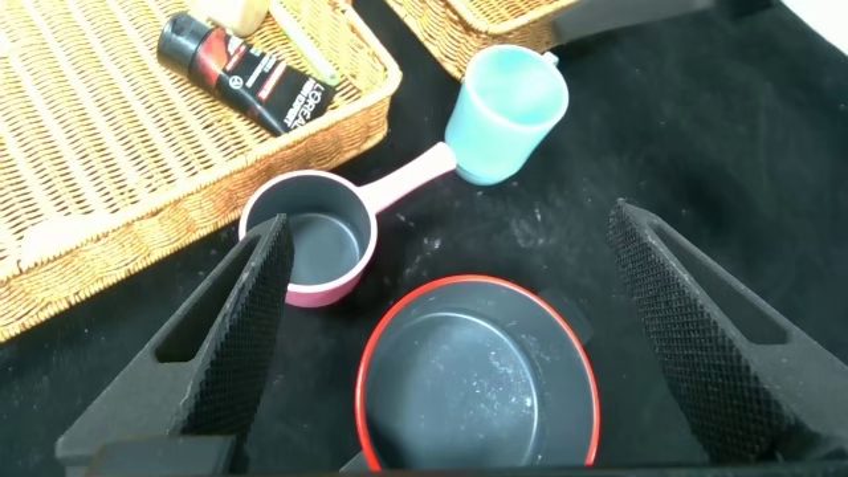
(1) From the image, estimate how long the blue cup located at [510, 107] really is.
[A] 22 centimetres
[B] 3 centimetres
[C] 6 centimetres
[D] 11 centimetres
Solution: D
(2) Tell me how wide the blue cup located at [510, 107] is.
[A] 14 centimetres
[B] 30 centimetres
[C] 7 centimetres
[D] 62 centimetres
Solution: C
(3) Distance, the pink cup located at [331, 207] to the saucepan located at [478, 390]?
[A] 45 centimetres
[B] 17 centimetres
[C] 28 centimetres
Solution: B
(4) Let me know the depth of the saucepan located at [478, 390].
[A] 14 centimetres
[B] 31 centimetres
[C] 7 centimetres
[D] 3 centimetres
Solution: B
